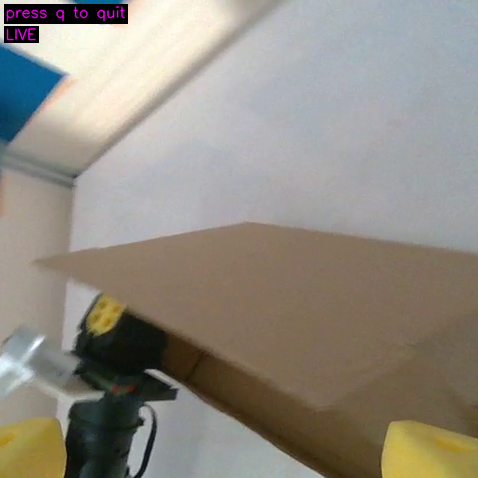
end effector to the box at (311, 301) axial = 11.7 cm
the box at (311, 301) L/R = right
